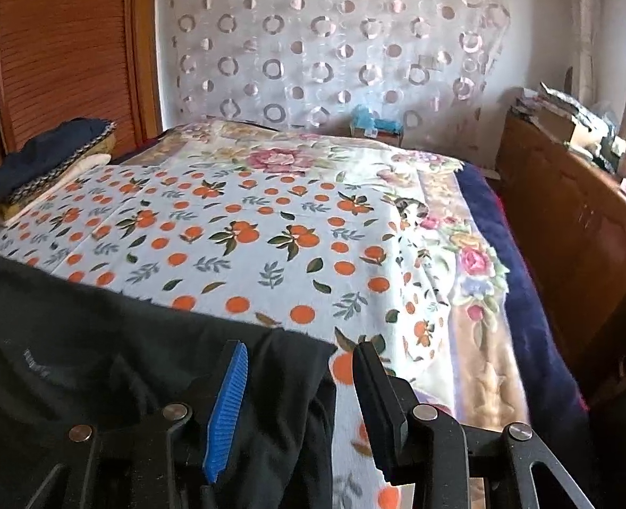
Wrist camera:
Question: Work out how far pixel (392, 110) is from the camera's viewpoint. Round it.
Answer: 1.9m

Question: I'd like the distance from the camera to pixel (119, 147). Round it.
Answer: 1.2m

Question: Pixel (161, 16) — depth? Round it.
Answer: 1.7m

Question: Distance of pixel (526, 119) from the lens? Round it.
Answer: 1.5m

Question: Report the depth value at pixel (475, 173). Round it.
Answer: 1.2m

